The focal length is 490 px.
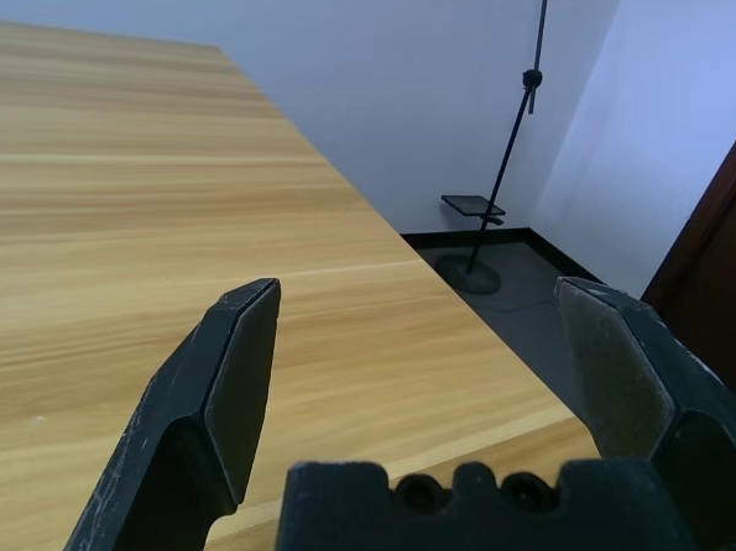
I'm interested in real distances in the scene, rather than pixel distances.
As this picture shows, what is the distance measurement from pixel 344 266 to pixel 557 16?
1.897m

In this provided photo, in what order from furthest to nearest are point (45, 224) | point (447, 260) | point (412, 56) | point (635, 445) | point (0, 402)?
point (447, 260) > point (412, 56) > point (45, 224) > point (0, 402) > point (635, 445)

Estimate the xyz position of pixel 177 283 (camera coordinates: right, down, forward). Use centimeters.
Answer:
(-11.9, 0.5, 30.4)

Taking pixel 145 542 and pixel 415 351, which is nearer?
pixel 145 542

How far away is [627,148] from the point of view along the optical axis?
1987 millimetres

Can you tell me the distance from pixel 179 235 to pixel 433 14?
1.499m

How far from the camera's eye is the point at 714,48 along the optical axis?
67.17 inches

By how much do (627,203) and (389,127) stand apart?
42.06 inches

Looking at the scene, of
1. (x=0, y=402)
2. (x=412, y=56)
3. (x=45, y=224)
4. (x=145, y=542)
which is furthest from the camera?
(x=412, y=56)

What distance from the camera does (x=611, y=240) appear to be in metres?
2.084

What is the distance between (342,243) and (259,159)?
0.611ft

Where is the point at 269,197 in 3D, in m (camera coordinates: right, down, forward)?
(-0.090, -0.071, 0.442)

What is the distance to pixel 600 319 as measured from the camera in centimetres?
10.3

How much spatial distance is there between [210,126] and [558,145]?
1.954 metres

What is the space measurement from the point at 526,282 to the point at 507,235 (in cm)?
31.5

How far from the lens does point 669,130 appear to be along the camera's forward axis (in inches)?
72.76

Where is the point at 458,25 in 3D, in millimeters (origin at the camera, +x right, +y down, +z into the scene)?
(300, -837, 1625)

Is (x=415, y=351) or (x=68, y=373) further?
(x=415, y=351)

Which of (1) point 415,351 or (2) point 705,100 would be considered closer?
(1) point 415,351

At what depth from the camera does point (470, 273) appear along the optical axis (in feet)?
6.894

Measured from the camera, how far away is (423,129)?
69.81 inches

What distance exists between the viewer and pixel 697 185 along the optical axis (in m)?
1.799

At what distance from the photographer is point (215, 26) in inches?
50.13
